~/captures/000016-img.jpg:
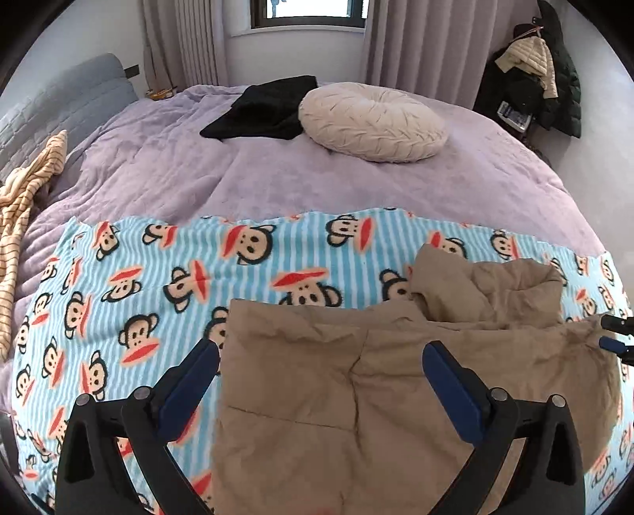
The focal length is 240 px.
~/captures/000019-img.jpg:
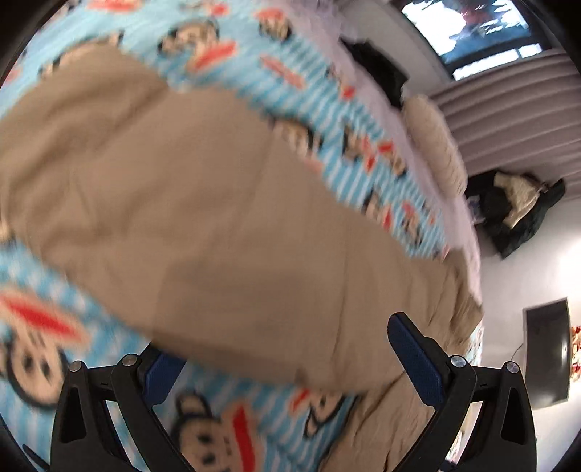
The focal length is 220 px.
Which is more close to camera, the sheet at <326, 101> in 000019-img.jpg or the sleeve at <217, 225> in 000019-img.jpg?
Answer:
the sleeve
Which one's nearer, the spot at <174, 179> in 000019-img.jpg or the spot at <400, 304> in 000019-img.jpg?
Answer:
the spot at <174, 179> in 000019-img.jpg
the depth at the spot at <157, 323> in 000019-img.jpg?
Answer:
8.0 centimetres
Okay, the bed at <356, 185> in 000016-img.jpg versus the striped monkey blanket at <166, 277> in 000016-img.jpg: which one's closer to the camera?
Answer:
the striped monkey blanket
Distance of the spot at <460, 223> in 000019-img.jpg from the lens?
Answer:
74.6 centimetres
